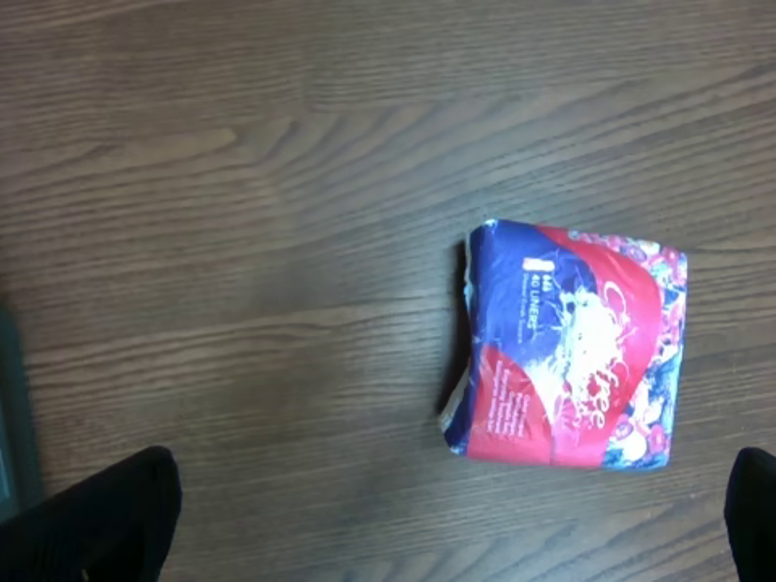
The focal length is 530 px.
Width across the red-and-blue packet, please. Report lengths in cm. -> 11.8 cm.
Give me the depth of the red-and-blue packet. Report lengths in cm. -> 28.0 cm.
